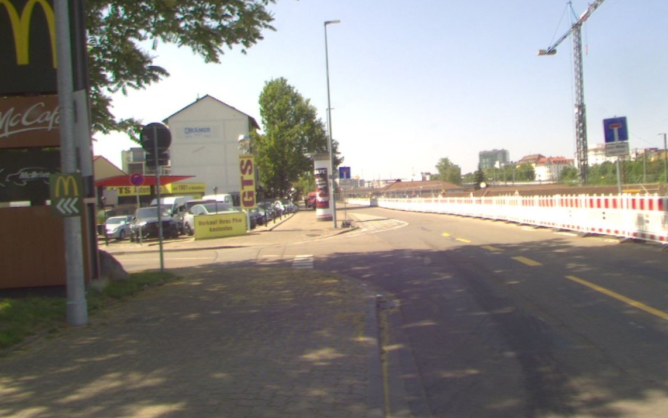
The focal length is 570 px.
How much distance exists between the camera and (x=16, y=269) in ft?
27.9

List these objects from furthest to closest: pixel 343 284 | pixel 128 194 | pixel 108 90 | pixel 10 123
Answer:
pixel 128 194 → pixel 108 90 → pixel 343 284 → pixel 10 123

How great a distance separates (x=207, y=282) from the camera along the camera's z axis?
1087 cm

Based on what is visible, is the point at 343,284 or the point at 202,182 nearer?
the point at 343,284

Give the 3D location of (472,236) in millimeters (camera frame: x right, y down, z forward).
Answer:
(4623, 889, 18664)

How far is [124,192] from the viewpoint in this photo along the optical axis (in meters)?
55.7

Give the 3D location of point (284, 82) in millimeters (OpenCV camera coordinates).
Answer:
(-6582, -16646, 79011)

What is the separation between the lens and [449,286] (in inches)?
372

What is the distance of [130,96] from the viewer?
44.3ft

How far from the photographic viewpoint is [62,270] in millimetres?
8486

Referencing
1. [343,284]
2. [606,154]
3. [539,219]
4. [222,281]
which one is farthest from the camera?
[539,219]

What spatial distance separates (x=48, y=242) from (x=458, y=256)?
8613 mm

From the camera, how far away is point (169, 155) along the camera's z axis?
1164 centimetres

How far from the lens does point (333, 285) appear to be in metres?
9.59

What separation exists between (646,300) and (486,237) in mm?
10747

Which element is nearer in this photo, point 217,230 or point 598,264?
point 598,264

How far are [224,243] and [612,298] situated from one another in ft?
65.7

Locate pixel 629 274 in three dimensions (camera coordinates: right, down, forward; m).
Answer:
(4.74, 1.02, 8.84)

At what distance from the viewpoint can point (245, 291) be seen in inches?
373

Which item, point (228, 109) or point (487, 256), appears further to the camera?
point (228, 109)

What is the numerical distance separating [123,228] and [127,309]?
29.5m

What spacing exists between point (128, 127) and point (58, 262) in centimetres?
678

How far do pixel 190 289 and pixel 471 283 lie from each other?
473cm
